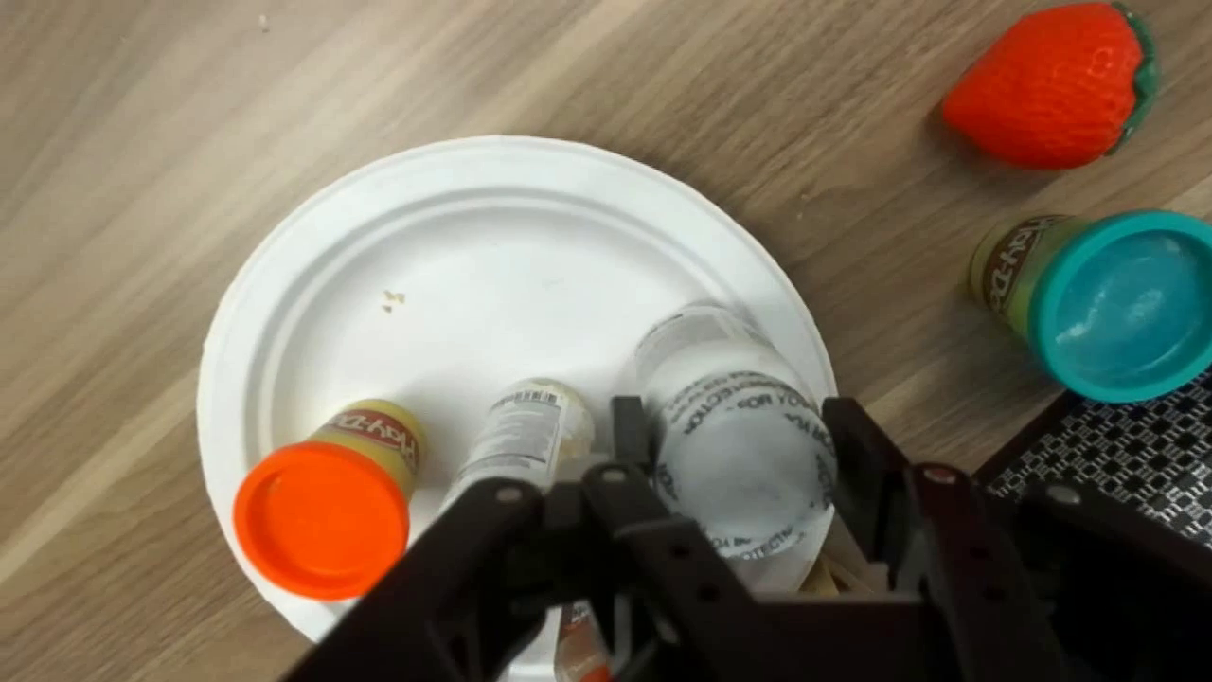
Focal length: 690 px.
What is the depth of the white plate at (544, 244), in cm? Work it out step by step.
Real size ≈ 19.6 cm
Edge pixels: (202, 468), (729, 219)
Size in pixels = √((729 - 202)² + (468 - 219)²) = 583 px
Depth = focal length × real size / size in pixels = 690 × 19.6 / 583 = 23.2 cm
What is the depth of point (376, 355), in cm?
24.7
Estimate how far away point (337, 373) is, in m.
0.247
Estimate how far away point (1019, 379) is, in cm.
24.4
